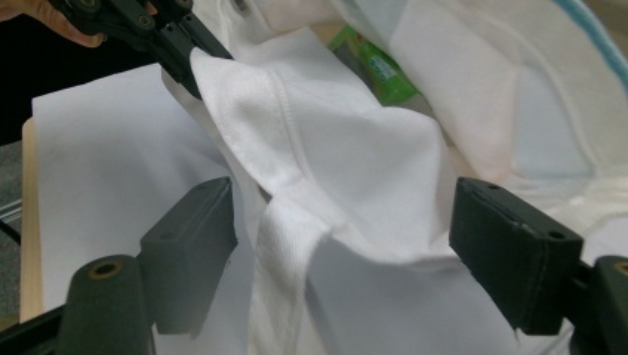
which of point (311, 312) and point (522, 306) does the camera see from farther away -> Point (311, 312) sits farther back.
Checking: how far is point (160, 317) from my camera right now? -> About 0.064 m.
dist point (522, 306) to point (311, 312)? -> ~0.162 m
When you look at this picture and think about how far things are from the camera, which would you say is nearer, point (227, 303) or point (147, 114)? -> Looks like point (227, 303).
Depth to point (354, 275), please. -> About 0.227 m from the camera.
